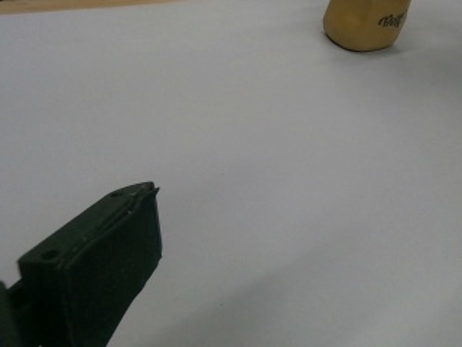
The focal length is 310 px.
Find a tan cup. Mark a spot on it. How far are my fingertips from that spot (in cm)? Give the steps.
Where the fingertips would meet: pixel (305, 194), depth ~ 11.4 cm
Tan cup: pixel (363, 22), depth ~ 30.1 cm
Ahead = object depth - fingertip depth = 30.1 - 11.4 = 18.7 cm
Right of the fingertips ~ 7.2 cm
Down from the fingertips ~ -15.3 cm
Distance = sqrt(ahead**2 + right**2 + down**2) = sqrt(18.7**2 + 7.2**2 + (-15.3)**2) = 25.2 cm
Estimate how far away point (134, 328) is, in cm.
12.5
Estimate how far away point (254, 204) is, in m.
0.17
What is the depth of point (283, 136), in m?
0.22
